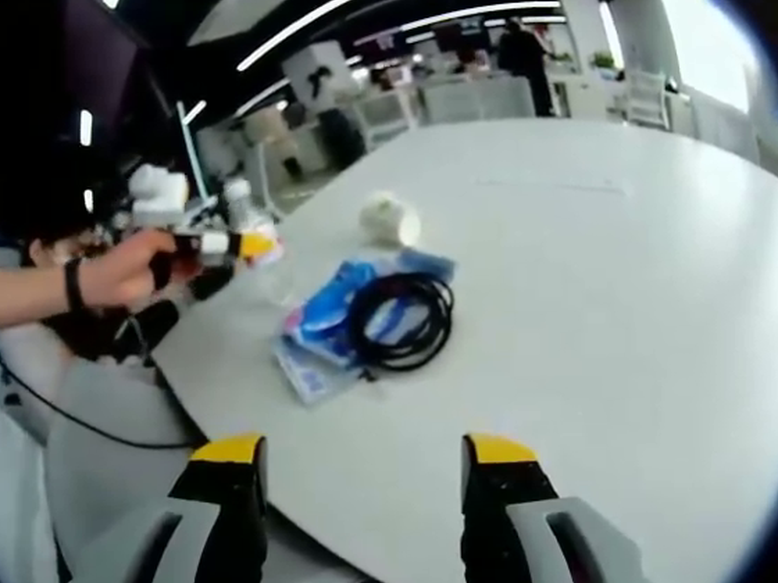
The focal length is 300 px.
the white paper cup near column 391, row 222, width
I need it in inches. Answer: 3.3 in
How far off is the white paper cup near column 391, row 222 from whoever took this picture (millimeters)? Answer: 375 mm
